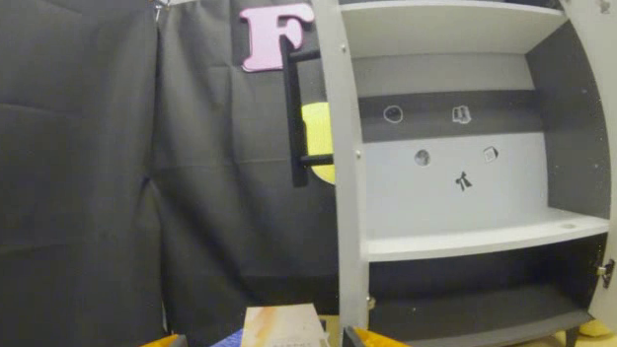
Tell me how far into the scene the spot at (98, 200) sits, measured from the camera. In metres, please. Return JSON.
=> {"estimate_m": 0.778}
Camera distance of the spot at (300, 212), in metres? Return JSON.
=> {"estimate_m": 0.978}
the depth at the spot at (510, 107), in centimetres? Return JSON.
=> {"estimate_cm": 70.2}
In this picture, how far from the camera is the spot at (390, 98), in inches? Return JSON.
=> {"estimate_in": 30.2}
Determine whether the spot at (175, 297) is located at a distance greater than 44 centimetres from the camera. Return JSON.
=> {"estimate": true}
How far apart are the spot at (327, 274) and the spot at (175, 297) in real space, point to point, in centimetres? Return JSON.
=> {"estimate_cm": 55.6}
